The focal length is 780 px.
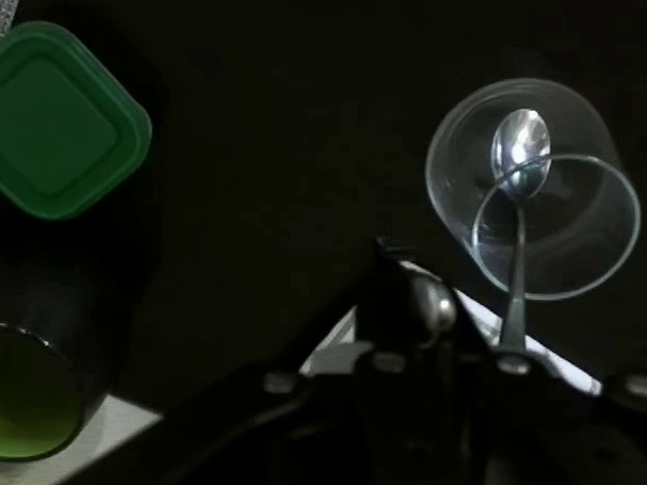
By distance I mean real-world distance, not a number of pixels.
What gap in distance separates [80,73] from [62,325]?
0.411 ft

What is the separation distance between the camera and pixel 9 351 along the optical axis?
0.37 m

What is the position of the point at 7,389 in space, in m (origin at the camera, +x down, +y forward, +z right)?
(0.074, 0.383, -0.159)

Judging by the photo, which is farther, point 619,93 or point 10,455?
point 619,93

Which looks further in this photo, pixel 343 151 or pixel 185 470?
pixel 343 151

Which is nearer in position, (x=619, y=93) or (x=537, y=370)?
(x=537, y=370)

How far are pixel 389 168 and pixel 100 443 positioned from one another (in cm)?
24.3

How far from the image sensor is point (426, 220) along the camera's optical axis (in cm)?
45.8

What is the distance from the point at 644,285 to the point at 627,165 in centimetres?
8.0

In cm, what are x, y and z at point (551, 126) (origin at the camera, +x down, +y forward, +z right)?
(-6.0, 41.6, 11.7)

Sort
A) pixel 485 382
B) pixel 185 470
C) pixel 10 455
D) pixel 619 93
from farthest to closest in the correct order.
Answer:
pixel 619 93, pixel 10 455, pixel 485 382, pixel 185 470

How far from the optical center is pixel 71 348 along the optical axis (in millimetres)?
376

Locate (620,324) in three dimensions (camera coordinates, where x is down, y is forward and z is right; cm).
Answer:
(5.0, 49.2, 18.0)

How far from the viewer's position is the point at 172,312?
0.48m

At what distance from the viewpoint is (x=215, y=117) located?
426 mm

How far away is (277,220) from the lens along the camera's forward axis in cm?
45.6

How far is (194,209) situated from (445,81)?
15.7 centimetres

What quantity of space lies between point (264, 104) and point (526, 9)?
141 millimetres

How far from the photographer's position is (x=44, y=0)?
1.293ft

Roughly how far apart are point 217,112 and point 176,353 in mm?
166

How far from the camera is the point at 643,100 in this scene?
0.43 meters

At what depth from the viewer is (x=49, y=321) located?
37.5 cm

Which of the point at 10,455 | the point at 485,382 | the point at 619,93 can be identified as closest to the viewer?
the point at 485,382
